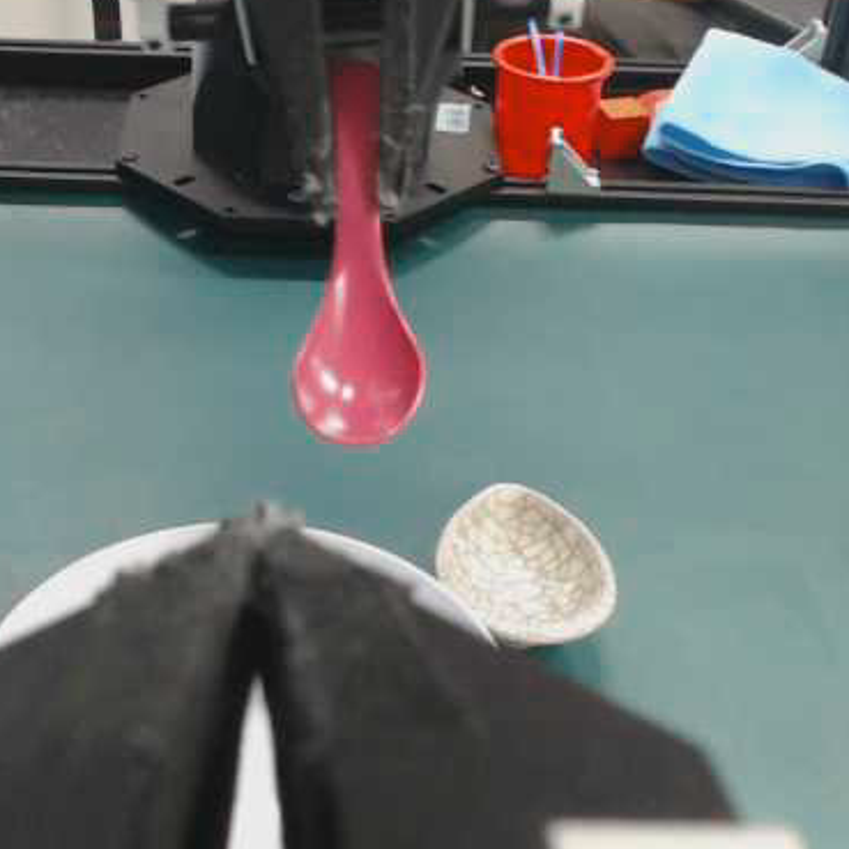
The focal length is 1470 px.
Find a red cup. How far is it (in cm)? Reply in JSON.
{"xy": [551, 97], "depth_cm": 79.4}
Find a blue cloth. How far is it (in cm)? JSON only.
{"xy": [794, 111], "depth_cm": 85.2}
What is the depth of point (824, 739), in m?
0.483
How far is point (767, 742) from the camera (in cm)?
48.1
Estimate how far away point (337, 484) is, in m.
0.589
